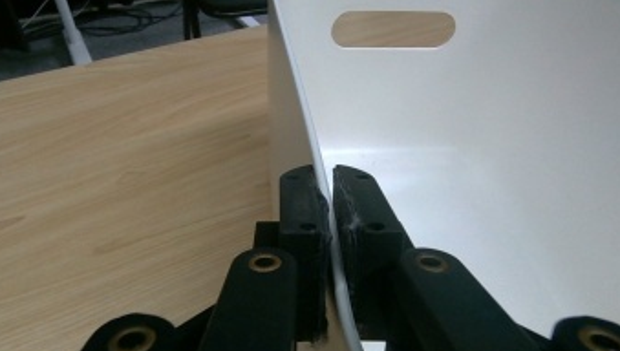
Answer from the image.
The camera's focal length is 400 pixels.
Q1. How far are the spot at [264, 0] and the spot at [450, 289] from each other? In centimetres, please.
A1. 110.4

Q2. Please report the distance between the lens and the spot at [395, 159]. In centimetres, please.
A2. 31.5

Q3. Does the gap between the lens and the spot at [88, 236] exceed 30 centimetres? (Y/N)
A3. N

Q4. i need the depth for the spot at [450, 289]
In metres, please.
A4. 0.065

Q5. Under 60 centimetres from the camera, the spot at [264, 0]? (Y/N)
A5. N

